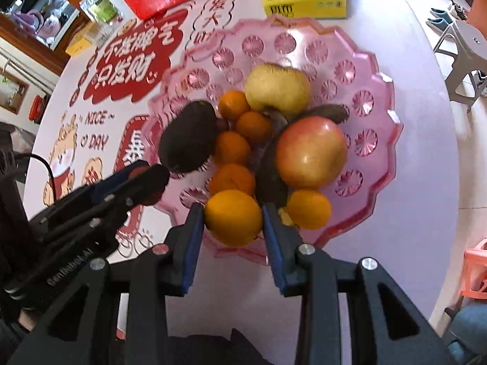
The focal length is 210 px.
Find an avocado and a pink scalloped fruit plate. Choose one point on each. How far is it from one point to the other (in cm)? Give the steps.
Avocado: pixel (188, 141), depth ≈ 20.2 cm
Pink scalloped fruit plate: pixel (343, 73), depth ≈ 20.4 cm
Offset in the image plane ≈ 18.4 cm
Depth offset = 20.4 − 20.2 = 0.2 cm
Total distance = √(offset in the image plane² + depth offset²) = √(18.4² + 0.2²) = 18.4 cm
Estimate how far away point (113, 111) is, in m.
0.39
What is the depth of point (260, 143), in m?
0.23
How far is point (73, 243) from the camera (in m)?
0.07
